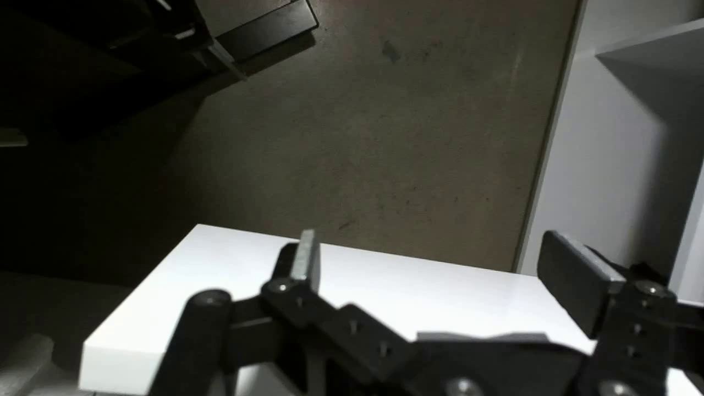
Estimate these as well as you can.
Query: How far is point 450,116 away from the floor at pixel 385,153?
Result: 17.1 cm
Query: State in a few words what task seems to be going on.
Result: Unclear; gripper open, holding nothing visible.
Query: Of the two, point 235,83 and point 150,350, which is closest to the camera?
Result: point 150,350
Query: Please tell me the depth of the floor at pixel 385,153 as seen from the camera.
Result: 93.2 cm
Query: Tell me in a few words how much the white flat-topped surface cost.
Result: Can't tell from the photo.
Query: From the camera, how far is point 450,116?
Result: 92.4 cm
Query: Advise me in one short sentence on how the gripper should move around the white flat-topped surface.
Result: Move slowly and keep the gripper's fingers from knocking or scraping its edge.
